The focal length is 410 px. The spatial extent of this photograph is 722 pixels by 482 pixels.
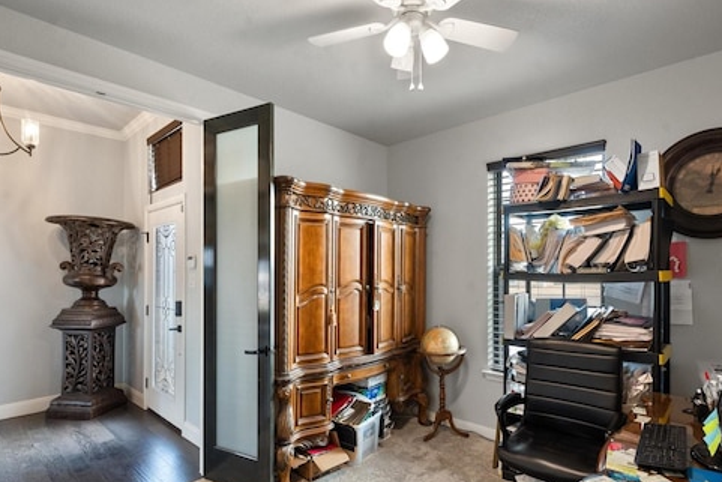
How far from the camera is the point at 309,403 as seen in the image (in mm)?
2787

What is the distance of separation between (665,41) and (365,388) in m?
3.04

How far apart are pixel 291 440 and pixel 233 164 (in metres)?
1.88

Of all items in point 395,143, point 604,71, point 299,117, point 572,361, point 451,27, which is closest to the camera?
point 451,27

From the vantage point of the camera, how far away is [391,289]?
351 centimetres

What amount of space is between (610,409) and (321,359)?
181 cm

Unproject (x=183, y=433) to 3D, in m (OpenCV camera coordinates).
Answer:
(-1.53, 1.68, 3.50)

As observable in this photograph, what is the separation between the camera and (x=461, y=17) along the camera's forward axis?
2.17 meters

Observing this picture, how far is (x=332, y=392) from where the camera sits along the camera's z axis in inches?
123

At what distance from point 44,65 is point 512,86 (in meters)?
2.80

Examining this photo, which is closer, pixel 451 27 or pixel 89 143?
pixel 451 27

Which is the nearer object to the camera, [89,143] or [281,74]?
[281,74]

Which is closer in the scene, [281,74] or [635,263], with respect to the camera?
[635,263]

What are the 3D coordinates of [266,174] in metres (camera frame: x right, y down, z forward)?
(-0.58, -0.40, 2.58)

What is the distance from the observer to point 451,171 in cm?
377

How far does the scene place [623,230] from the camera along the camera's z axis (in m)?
2.27

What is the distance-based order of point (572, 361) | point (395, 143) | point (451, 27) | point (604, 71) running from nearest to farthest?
1. point (451, 27)
2. point (572, 361)
3. point (604, 71)
4. point (395, 143)

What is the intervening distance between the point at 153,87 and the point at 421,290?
2.61 m

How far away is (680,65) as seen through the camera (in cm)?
255

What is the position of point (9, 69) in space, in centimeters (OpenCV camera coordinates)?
(-176, -85, 220)

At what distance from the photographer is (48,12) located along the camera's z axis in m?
2.21

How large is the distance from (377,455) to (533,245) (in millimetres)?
1976

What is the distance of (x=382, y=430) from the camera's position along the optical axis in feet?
10.9
